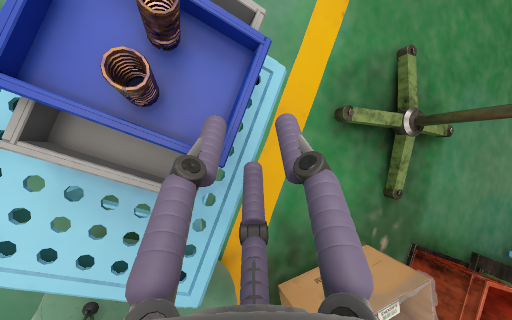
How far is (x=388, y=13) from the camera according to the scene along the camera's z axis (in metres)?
0.88

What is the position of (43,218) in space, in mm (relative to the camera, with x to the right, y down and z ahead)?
(-190, 52, 185)

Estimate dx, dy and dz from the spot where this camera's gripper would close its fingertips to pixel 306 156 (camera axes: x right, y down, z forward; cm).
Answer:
(2.4, 0.4, -4.2)

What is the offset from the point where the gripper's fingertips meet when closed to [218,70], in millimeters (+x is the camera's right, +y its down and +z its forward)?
(-31, -74, 54)

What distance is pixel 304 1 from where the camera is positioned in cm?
74.6

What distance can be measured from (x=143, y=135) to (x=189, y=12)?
109 millimetres

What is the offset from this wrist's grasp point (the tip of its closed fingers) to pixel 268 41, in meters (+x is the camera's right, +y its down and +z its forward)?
(0.014, -0.096, 0.049)

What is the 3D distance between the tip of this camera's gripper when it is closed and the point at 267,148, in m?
0.60

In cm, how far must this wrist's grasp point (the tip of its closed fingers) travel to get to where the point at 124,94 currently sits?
8.9

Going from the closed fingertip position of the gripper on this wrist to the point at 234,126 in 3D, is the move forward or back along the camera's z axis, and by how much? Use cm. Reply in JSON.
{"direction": "forward", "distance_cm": 4.3}

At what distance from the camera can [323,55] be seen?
784 mm

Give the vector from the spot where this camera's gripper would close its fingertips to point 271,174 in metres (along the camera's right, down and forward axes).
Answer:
(0.058, 0.058, 0.609)

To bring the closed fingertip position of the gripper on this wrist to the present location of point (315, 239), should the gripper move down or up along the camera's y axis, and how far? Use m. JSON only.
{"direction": "down", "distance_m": 0.032}

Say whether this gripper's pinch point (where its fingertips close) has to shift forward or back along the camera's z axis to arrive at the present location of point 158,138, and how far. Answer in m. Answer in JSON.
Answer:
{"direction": "forward", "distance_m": 0.024}

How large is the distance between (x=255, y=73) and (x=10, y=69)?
6.46 inches

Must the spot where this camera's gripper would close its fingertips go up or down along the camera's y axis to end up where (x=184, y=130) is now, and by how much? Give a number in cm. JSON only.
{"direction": "up", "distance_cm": 2.0}

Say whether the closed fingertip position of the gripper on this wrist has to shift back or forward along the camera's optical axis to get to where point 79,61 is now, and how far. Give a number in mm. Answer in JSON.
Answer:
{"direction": "forward", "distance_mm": 21}

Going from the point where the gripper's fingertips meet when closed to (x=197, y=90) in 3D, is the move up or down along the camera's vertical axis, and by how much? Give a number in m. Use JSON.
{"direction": "up", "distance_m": 0.054}

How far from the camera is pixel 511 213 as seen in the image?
4.276ft

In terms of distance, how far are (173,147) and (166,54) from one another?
0.08m
